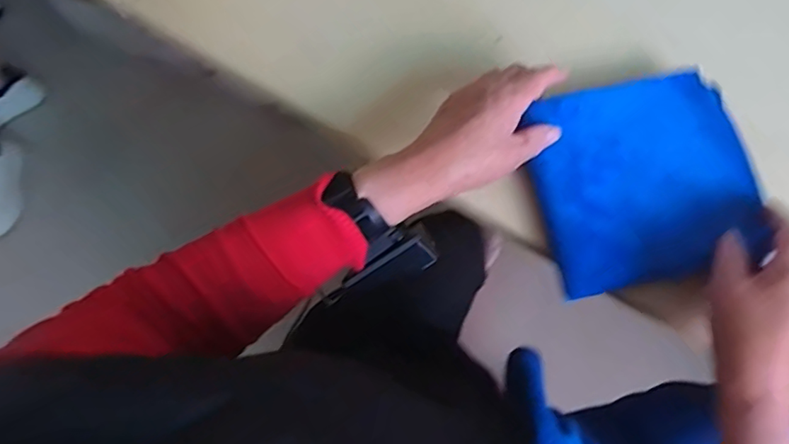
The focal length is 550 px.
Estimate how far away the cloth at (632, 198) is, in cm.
43.2
